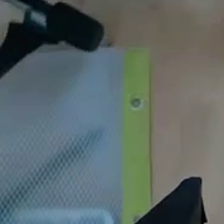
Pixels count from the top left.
[request] Please report the distance between the lens and the spot at pixel (48,111).
a) 24.9 cm b) 42.2 cm c) 14.7 cm
[reply] b
[request] Estimate the depth separation of the spot at pixel (97,8) relative to the spot at pixel (192,96).
a) 6.0 cm b) 3.1 cm
[reply] a
[request] The spot at pixel (57,24) further away than the spot at pixel (120,73)?
a) Yes b) No
[reply] b
[request] How far is the spot at pixel (161,55) from where the picture was taken?
a) 20.5 cm b) 10.4 cm c) 79.8 cm d) 40.5 cm
[reply] d
